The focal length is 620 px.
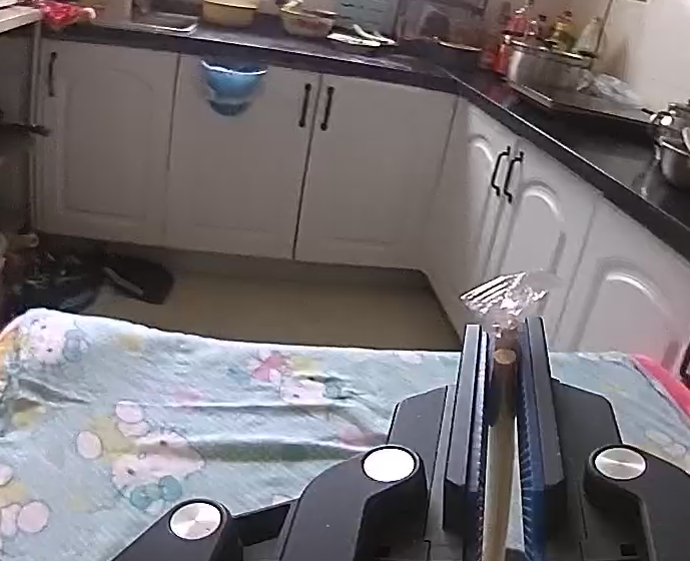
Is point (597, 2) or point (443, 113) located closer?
point (443, 113)

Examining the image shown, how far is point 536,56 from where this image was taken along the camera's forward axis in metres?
1.599

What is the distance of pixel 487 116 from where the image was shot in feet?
5.092

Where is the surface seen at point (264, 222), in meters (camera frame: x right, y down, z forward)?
(-0.244, -0.168, 1.856)

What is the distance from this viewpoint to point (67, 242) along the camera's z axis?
5.919 feet

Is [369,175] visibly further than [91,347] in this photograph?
Yes

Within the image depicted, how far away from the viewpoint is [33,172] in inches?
64.79

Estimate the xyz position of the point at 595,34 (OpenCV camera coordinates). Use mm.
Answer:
(797, -801, 1776)

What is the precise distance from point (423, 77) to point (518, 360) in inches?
67.91

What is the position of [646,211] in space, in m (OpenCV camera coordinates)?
(0.466, -0.102, 0.876)

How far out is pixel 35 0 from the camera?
153.5cm

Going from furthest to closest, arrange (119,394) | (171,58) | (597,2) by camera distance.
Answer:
(597,2)
(171,58)
(119,394)

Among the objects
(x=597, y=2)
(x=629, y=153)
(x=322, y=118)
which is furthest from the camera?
(x=597, y=2)

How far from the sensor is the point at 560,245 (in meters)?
1.167

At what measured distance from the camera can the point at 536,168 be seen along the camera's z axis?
127.8cm

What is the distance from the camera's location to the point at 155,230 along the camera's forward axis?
1824 millimetres

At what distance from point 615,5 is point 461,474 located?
2206 mm

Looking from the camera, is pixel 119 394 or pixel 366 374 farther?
pixel 366 374

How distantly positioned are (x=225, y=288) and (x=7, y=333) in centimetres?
129.4

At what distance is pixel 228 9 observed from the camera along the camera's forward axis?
1822 millimetres

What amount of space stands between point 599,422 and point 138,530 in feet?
1.443

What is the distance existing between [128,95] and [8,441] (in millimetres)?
1341

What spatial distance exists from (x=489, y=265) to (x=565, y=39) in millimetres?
969
